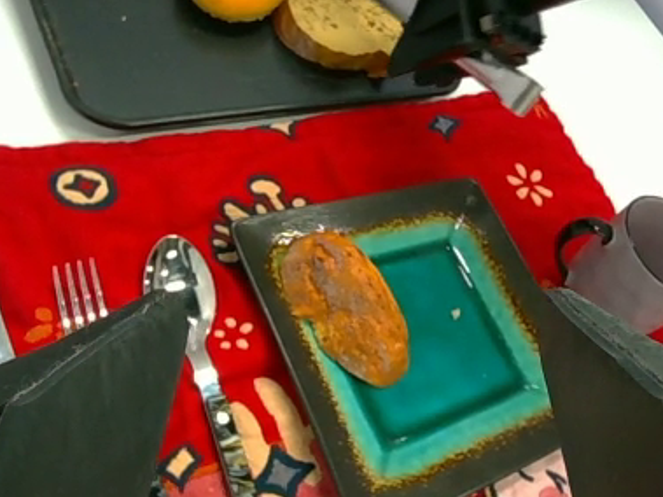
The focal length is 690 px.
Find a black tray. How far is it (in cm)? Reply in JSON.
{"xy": [140, 60], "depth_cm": 50.2}
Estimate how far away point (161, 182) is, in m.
0.43
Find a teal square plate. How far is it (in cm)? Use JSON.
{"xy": [408, 445], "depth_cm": 40.7}
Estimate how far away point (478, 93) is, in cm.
62.2
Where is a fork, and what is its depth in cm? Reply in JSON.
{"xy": [83, 305], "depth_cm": 37.2}
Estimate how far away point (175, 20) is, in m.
0.54
